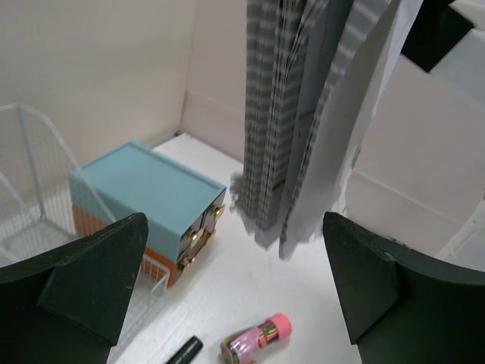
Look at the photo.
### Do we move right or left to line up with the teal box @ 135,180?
left

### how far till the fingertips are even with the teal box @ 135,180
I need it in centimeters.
26.6

